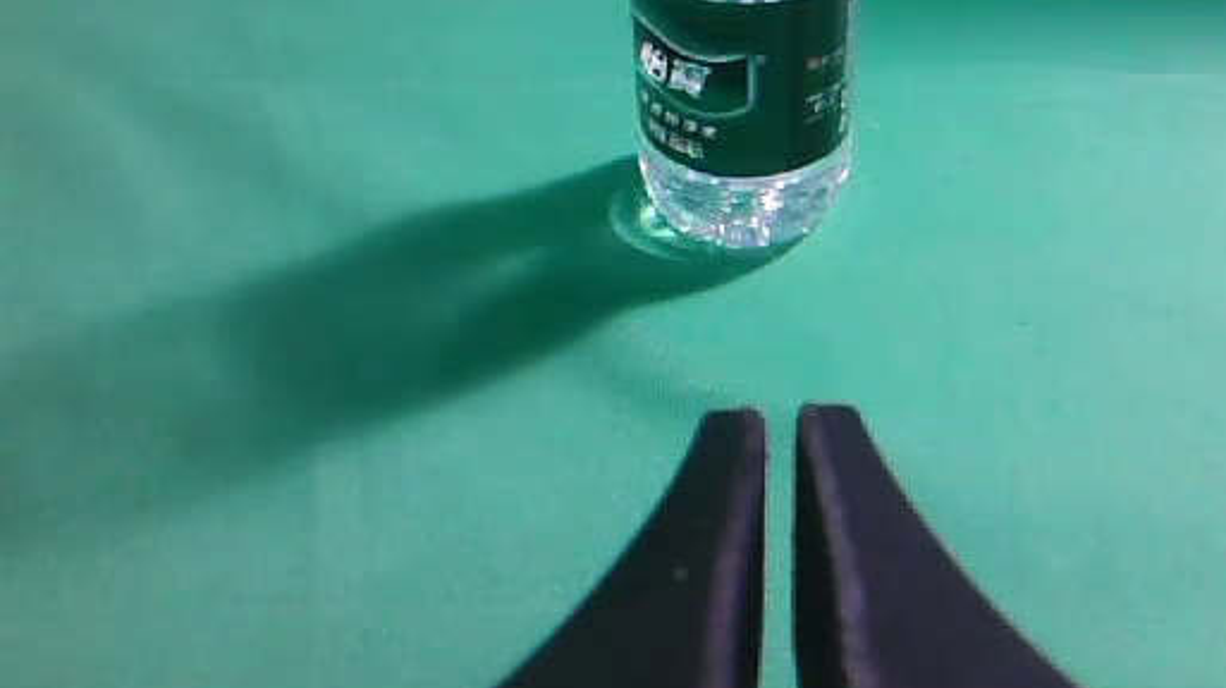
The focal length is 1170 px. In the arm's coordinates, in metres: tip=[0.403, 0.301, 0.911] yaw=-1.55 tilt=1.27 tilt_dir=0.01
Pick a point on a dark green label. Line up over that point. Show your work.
Dark green label: at (746, 84)
Where the gripper would land: below the picture
Gap right in the picture ≈ -0.007 m
Gap up in the picture ≈ 0.163 m
Picture right, in the arm's axes = (cos(yaw), sin(yaw)) = (cos(-1.55), sin(-1.55)) = (0.021, -1.000)
Picture up, in the arm's axes = (-sin(yaw), cos(yaw)) = (1.000, 0.021)
Move = gap right · picture right + gap up · picture up = -0.007 · (0.021, -1.000) + 0.163 · (1.000, 0.021) = (0.163, 0.010) m
Target = tip + move = (0.403, 0.301) + (0.163, 0.010) = (0.566, 0.311) m
Distance to move = √(0.163² + 0.010²) = 0.163 m
Lined up already (within 0.02 m)? 0.163 ≥ 0.02, so no
